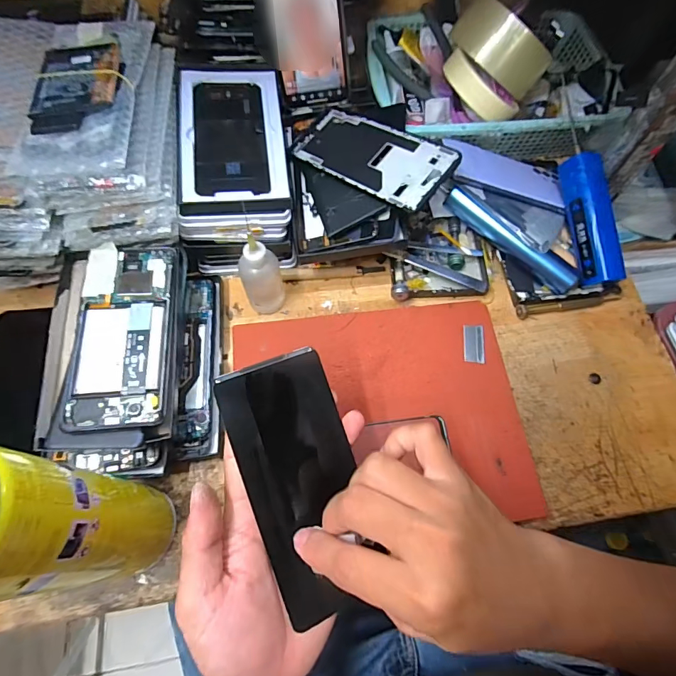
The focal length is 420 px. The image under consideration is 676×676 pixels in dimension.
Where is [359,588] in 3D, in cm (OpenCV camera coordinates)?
(1.1, 12.7, 21.5)

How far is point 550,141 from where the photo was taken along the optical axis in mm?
458

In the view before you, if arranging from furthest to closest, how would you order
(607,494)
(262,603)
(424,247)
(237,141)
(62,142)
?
1. (424,247)
2. (237,141)
3. (607,494)
4. (62,142)
5. (262,603)

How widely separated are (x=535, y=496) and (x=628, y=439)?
104mm

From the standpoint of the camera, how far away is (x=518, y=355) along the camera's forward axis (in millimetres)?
402

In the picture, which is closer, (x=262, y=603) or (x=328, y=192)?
(x=262, y=603)

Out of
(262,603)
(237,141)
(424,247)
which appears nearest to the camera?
(262,603)

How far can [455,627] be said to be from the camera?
0.202m

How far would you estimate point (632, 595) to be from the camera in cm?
24.0

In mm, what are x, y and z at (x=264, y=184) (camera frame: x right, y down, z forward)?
(-68, -141, 381)

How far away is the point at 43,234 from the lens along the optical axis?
13.64 inches

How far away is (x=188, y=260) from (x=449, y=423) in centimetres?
28.8

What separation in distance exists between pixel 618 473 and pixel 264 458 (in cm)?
30.5

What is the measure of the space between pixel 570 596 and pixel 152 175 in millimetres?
403

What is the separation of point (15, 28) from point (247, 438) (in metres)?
0.420

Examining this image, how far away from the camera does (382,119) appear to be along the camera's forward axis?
1.331ft

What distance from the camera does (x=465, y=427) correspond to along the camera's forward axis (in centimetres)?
36.9

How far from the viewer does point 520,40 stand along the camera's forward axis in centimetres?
40.2

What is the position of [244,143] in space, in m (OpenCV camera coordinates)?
(-0.088, -0.185, 0.393)

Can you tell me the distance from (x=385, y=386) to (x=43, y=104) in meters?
0.353

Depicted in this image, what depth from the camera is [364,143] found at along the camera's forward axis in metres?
0.395

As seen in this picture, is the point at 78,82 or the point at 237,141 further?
the point at 237,141

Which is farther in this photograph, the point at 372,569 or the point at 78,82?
the point at 78,82
